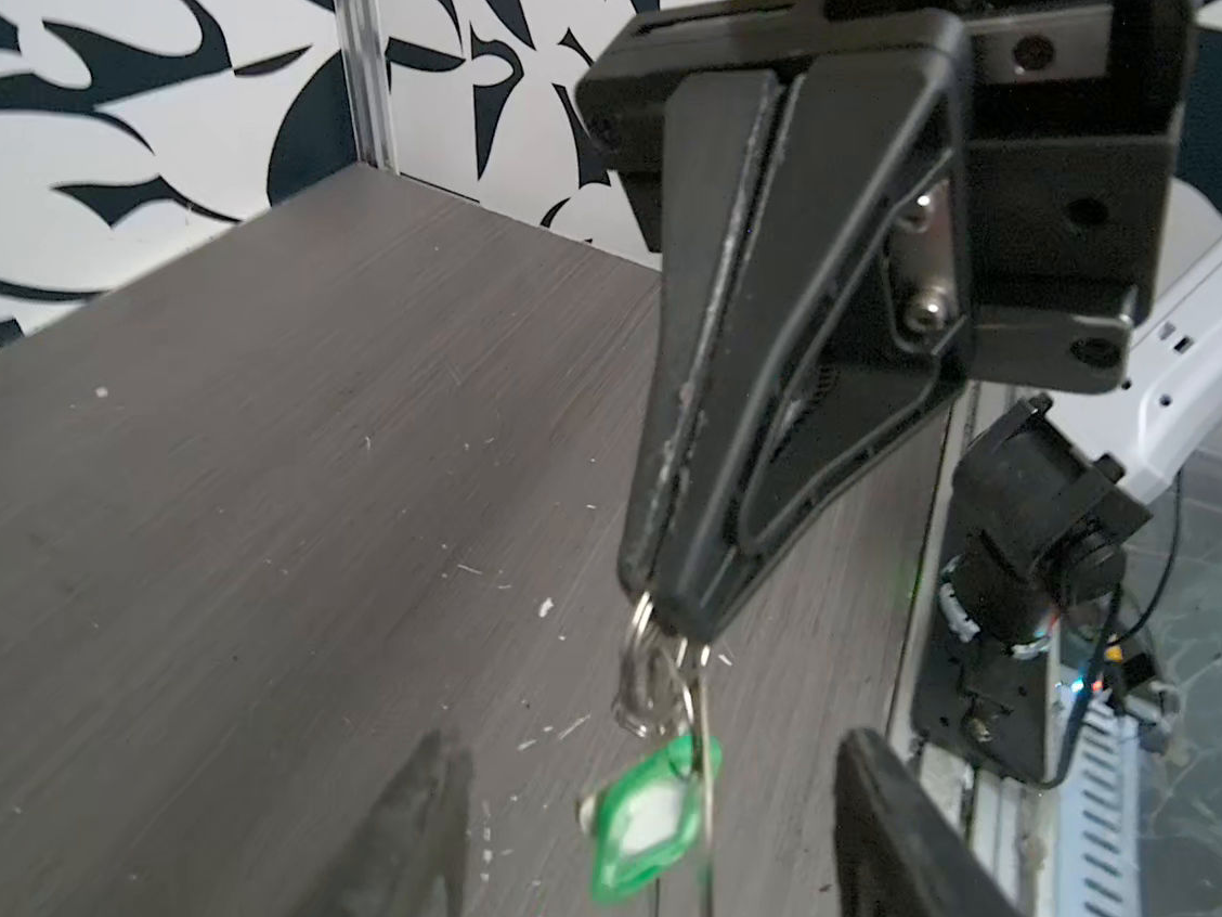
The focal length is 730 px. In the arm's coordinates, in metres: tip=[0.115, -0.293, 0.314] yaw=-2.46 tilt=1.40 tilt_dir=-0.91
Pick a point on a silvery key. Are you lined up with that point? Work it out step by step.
Silvery key: pixel (638, 679)
Spot straight below the gripper: (638, 788)
Error right in the picture ≈ 0.000 m
Error up in the picture ≈ 0.009 m
Picture right, in the arm's axes = (cos(yaw), sin(yaw)) = (cos(-2.46), sin(-2.46)) = (-0.777, -0.630)
Picture up, in the arm's axes = (-sin(yaw), cos(yaw)) = (0.630, -0.777)
Move = error right * picture right + error up * picture up = 0.000 * (-0.777, -0.630) + 0.009 * (0.630, -0.777) = (0.006, -0.007) m
New position = tip + move = (0.115, -0.293) + (0.006, -0.007) = (0.121, -0.300) m
Distance to move = sqrt(0.006^2 + (-0.007)^2) = 0.009 m
Lined up (within 0.02 m)? 0.009 < 0.02, so yes
